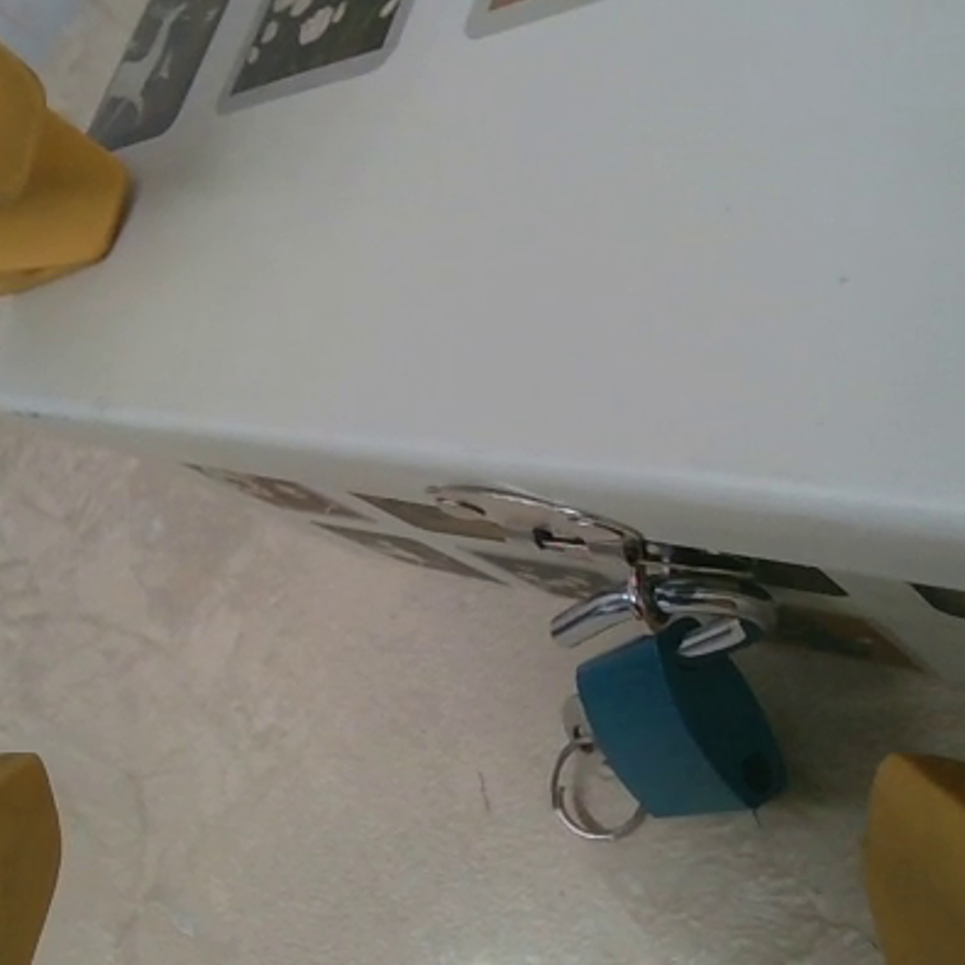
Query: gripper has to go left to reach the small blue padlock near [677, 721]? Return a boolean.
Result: False
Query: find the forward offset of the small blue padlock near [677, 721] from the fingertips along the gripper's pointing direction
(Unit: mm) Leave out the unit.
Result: 21
